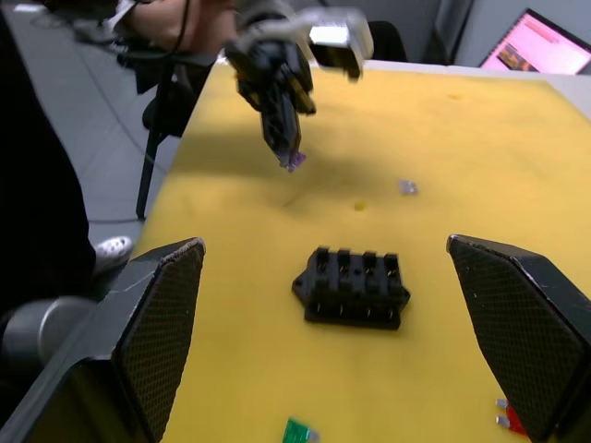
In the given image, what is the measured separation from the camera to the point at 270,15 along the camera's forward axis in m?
0.33

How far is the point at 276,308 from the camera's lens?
0.24 metres

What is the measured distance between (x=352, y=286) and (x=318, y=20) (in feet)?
0.73

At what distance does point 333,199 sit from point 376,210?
0.127 ft

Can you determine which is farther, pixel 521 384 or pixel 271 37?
pixel 271 37

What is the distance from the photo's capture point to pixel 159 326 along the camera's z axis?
69 millimetres

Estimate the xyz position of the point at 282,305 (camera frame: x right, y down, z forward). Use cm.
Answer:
(-1.0, 6.1, 24.4)

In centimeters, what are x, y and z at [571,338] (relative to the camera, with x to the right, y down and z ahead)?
(4.5, 2.0, 5.9)

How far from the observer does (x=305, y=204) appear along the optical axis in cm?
32.0

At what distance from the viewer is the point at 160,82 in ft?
3.13

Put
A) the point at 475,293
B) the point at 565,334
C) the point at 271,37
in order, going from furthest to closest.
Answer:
1. the point at 271,37
2. the point at 475,293
3. the point at 565,334

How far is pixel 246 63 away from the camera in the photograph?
297 mm

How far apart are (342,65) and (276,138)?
90 mm

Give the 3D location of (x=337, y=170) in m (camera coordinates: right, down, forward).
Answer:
(0.039, -0.044, 0.359)

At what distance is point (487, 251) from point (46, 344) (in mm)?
401

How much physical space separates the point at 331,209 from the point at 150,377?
0.26 metres

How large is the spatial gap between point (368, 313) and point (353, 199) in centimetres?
12.6

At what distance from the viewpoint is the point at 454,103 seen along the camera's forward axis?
494mm

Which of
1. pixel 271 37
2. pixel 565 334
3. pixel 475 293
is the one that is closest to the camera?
pixel 565 334

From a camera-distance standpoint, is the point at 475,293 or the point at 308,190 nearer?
the point at 475,293

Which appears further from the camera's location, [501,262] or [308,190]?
[308,190]

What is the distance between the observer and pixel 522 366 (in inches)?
2.81

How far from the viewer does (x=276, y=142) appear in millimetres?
307
